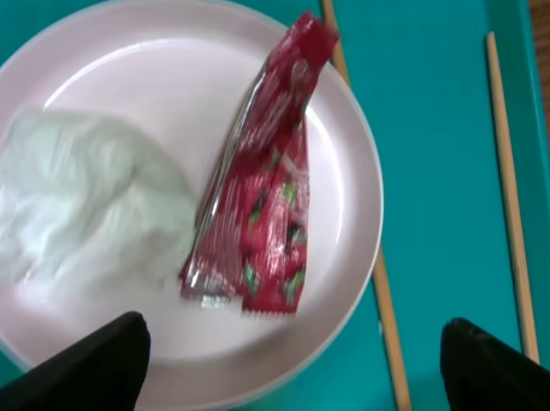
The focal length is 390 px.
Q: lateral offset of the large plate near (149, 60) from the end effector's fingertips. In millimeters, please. 69 left
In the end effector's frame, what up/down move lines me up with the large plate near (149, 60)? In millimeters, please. 49 up
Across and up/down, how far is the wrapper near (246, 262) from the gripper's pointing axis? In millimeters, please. 23 left, 34 down
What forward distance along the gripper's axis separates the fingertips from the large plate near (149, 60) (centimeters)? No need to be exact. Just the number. 12
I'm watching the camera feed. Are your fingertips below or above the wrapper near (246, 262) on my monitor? below
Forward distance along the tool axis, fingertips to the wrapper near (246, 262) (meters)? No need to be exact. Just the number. 0.08
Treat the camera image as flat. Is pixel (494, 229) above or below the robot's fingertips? above
